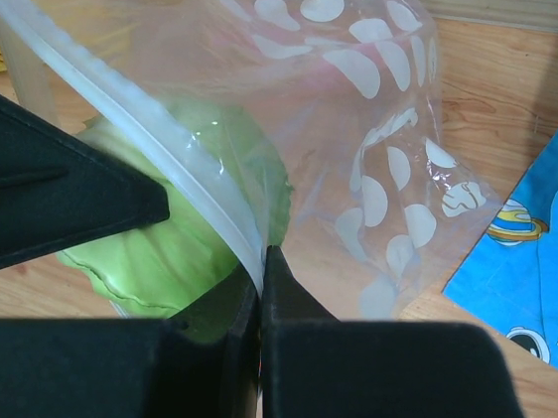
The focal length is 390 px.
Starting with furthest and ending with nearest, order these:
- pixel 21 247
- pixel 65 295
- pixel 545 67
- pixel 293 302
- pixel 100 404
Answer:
pixel 65 295
pixel 545 67
pixel 21 247
pixel 293 302
pixel 100 404

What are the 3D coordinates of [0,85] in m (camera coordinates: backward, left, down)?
(-0.411, 0.299, -0.132)

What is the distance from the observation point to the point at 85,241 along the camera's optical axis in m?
0.125

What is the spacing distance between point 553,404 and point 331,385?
385mm

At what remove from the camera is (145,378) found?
3.1cm

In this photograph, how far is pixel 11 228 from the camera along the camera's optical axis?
11.3 centimetres

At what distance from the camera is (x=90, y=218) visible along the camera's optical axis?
0.411 ft

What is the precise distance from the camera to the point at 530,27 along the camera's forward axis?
1.009 ft

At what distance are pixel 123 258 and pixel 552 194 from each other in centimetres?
32.1

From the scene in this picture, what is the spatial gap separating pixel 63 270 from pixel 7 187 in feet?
1.085

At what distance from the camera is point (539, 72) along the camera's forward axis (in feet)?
1.014

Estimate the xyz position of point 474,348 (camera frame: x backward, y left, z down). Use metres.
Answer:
(-0.032, -0.016, 0.012)

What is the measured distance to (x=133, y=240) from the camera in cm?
13.7

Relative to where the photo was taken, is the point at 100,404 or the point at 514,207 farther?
the point at 514,207

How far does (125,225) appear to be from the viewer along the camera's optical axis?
13.1cm

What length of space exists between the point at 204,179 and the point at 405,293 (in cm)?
26.7

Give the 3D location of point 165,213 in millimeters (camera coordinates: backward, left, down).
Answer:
(-139, 41, 2)

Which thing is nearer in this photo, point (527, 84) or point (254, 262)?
point (254, 262)

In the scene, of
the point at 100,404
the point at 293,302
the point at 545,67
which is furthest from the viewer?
the point at 545,67

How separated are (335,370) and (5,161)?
119 mm

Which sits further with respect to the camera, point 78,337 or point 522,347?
point 522,347

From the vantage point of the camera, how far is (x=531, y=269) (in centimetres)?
31.0
